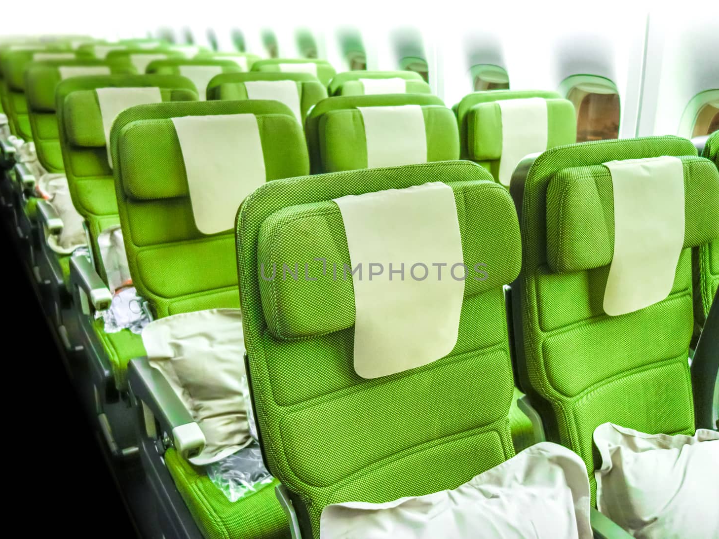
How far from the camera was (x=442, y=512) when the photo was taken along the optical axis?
1.15m

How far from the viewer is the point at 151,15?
40.2 feet

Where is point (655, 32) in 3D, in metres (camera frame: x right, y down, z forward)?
(1.37, -1.10, 2.84)

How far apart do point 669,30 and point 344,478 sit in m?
2.60

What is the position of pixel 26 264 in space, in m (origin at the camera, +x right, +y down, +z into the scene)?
(-2.36, -0.03, 4.44)

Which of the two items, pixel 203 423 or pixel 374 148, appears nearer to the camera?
pixel 203 423

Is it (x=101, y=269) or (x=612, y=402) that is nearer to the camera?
(x=612, y=402)

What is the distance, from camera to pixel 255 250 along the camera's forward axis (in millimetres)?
1094

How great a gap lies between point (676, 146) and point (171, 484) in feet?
5.21

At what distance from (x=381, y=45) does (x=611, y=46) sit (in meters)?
2.49

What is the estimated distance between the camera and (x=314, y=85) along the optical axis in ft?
11.0

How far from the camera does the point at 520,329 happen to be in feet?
4.68

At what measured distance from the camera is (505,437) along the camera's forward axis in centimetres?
140

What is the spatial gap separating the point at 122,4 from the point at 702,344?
1359cm

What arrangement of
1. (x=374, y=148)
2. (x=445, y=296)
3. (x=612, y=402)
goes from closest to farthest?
(x=445, y=296)
(x=612, y=402)
(x=374, y=148)

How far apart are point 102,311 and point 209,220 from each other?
80 centimetres

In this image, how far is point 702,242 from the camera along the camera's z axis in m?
1.50

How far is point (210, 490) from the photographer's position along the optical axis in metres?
1.51

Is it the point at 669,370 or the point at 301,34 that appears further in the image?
the point at 301,34

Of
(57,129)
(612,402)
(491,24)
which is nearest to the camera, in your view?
(612,402)

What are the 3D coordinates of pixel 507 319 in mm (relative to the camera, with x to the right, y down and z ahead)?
(351, 118, 1461)

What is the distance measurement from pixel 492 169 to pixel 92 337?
68.9 inches

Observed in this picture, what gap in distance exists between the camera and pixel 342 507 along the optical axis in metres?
1.11
